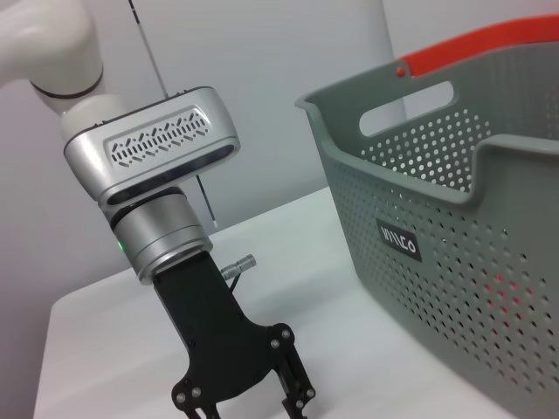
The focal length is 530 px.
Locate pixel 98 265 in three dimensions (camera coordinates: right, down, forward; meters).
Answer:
(-0.283, 0.082, 0.807)

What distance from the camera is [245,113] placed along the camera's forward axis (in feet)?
2.690

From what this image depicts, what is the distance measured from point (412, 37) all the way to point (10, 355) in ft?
2.538

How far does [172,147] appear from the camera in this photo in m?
0.335

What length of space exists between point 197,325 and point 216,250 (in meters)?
0.388

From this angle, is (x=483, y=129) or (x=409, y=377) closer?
(x=409, y=377)

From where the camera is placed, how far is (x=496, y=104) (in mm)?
567

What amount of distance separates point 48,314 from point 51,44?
552 millimetres

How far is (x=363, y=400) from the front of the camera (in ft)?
1.302

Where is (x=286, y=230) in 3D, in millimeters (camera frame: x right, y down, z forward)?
(2, 27, 730)

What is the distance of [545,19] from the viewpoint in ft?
1.653

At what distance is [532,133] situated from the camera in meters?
0.563

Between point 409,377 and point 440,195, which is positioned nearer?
point 440,195

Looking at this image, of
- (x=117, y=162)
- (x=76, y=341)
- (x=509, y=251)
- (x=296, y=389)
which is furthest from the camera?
(x=76, y=341)

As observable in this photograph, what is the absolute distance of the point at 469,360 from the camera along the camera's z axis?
0.360 m

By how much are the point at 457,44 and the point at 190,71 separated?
15.47 inches

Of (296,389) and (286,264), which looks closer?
(296,389)

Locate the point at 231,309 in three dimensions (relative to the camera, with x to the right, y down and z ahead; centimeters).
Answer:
(-3.6, 6.6, 35.7)

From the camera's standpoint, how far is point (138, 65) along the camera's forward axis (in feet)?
2.474

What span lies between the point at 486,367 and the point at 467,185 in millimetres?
290

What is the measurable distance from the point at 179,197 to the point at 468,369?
0.771 ft

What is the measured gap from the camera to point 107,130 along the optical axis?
1.079ft

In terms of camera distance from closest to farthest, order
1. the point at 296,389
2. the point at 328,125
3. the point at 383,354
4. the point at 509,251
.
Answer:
the point at 509,251 < the point at 296,389 < the point at 383,354 < the point at 328,125
